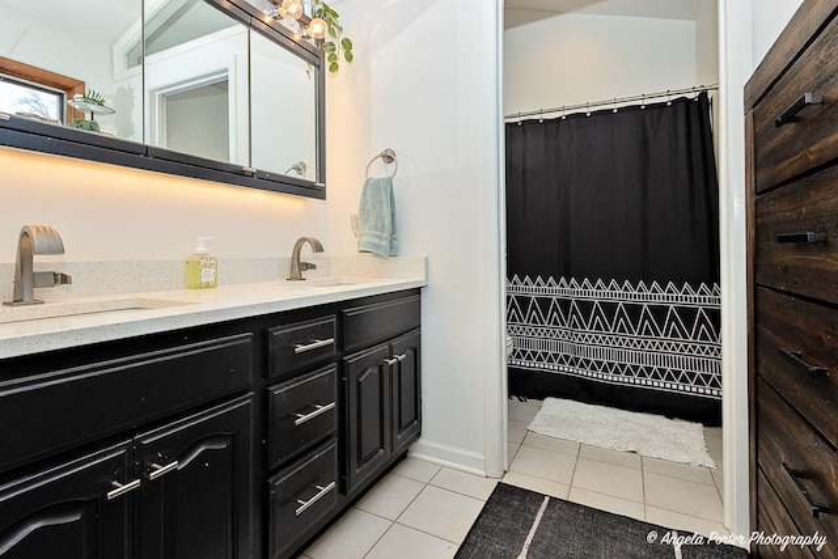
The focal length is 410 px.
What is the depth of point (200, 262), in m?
1.53
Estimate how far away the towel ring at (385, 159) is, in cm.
202.5
